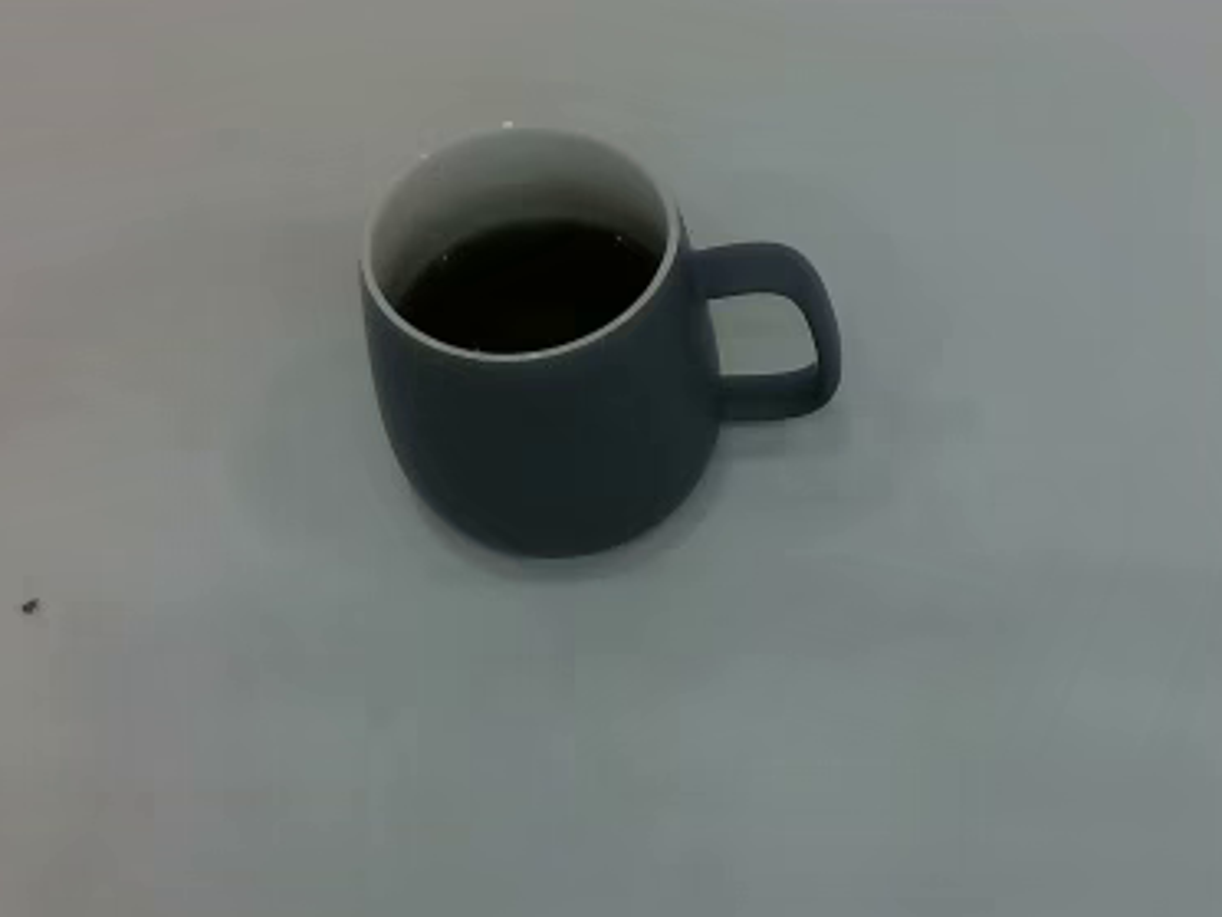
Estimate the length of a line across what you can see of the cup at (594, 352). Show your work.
Real size ≈ 11.0 cm
Edge pixels: (448, 147), (691, 487)
Apparent size = sqrt((691 - 448)^2 + (487 - 147)^2) = 418 px
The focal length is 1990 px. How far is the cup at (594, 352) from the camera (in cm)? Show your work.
Depth = focal length * real size / apparent size = 1990 * 11.0 / 418 = 52.4 cm
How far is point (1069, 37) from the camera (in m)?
0.652
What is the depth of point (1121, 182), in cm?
62.2
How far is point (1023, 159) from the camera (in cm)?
62.7
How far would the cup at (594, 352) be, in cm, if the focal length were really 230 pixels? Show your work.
Depth = focal length * real size / apparent size = 230 * 11.0 / 418 = 6.1 cm
